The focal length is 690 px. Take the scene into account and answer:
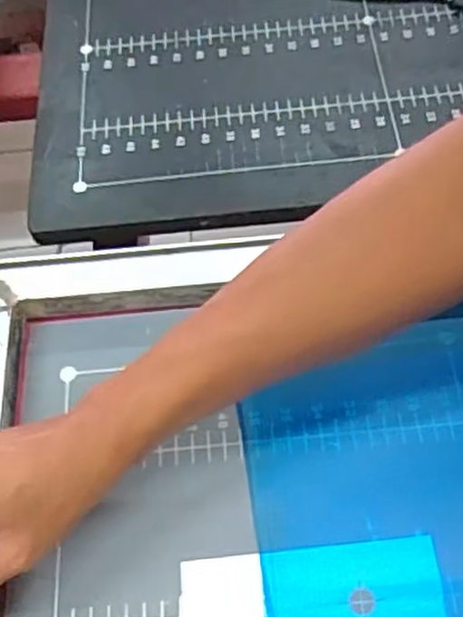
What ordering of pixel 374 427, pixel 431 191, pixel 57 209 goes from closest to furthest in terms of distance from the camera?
pixel 431 191
pixel 374 427
pixel 57 209

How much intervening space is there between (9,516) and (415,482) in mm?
227

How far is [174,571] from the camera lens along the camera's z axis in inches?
15.09

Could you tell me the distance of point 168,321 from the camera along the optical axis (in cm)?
47.8

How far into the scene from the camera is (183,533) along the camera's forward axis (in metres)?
0.392

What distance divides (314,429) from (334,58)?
13.62 inches

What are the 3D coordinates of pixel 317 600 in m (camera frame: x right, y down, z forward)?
(0.047, 0.161, 0.369)

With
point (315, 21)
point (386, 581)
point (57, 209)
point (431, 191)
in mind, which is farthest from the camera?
point (315, 21)

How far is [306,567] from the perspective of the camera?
380 millimetres

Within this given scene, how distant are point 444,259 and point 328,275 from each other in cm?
5.7

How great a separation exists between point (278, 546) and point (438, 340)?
0.551 feet

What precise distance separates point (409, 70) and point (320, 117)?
0.091 meters

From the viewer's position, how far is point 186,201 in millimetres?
536

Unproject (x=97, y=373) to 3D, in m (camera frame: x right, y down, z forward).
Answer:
(-0.088, 0.044, 0.459)

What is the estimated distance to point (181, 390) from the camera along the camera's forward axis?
1.147 feet

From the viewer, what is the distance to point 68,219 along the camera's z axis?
53.1 cm

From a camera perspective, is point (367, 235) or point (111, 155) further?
point (111, 155)

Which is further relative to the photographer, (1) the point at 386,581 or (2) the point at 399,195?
(1) the point at 386,581

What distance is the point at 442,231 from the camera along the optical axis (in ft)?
1.083

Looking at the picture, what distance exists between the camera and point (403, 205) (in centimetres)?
33.2

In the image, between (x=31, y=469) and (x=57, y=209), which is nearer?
(x=31, y=469)

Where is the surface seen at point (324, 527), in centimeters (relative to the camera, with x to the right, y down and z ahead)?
(5.4, 12.7, 39.1)

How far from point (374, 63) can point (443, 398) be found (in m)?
0.317
